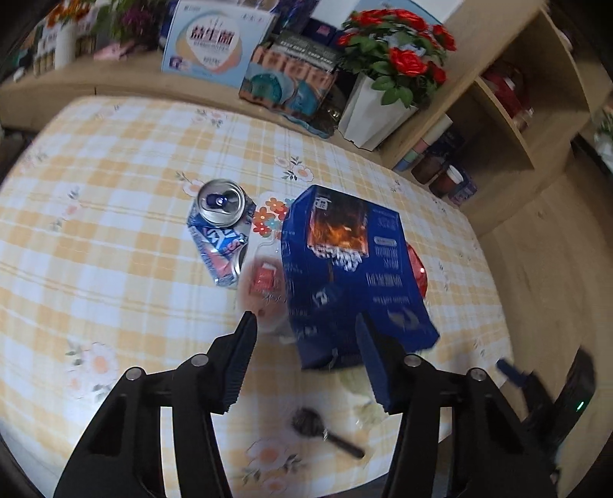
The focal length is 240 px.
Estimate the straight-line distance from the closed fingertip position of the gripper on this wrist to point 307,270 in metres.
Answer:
0.053

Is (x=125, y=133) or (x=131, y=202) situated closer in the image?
(x=131, y=202)

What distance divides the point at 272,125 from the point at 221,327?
382mm

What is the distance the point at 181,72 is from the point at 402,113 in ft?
1.966

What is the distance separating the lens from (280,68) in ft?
1.307

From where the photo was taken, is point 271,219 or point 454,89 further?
point 454,89

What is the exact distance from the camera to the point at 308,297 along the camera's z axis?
6.56 inches

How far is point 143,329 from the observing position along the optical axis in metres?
0.167

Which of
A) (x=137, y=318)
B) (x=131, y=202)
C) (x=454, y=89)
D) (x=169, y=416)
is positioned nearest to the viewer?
(x=169, y=416)

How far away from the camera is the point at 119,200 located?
206mm

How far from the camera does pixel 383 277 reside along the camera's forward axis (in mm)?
212

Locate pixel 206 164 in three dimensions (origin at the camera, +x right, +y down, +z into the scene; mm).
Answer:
(-136, -124, 289)

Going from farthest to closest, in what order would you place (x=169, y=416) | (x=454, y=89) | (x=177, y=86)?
(x=177, y=86) > (x=454, y=89) > (x=169, y=416)

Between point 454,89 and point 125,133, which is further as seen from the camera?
point 454,89

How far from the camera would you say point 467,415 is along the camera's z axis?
0.047 meters

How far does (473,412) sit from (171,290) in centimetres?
23.4

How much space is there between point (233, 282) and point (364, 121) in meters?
0.511

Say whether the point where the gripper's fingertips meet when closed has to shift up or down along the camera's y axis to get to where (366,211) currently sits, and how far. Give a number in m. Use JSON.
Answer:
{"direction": "up", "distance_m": 0.077}

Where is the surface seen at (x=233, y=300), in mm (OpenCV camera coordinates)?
(-70, 46, 222)

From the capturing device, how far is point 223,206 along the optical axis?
0.229m

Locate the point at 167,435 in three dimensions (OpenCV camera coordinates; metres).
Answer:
(-0.116, 0.154, 0.129)

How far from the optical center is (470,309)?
0.425m

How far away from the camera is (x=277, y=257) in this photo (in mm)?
224

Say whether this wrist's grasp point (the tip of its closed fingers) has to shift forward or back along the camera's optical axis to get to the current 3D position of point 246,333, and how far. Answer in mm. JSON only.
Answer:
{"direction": "back", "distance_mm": 35}

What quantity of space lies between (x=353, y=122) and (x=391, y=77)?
0.573ft

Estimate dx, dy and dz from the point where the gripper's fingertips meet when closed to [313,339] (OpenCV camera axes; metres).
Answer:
(0.006, 0.022, 0.020)

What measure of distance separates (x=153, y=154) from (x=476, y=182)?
3.252ft
